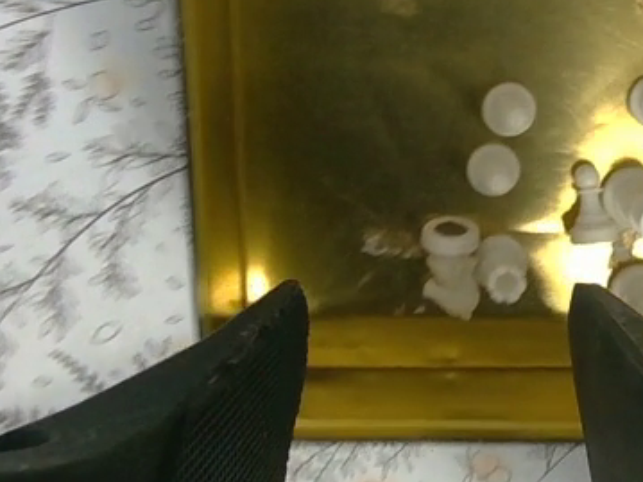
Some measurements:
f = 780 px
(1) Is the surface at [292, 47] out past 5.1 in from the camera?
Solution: Yes
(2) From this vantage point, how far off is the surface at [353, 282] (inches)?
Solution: 10.0
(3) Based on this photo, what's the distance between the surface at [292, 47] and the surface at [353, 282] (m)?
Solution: 0.076
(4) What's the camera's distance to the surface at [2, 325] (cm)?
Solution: 27.8
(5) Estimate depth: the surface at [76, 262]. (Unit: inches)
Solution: 10.6
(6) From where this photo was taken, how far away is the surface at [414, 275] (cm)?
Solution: 24.9
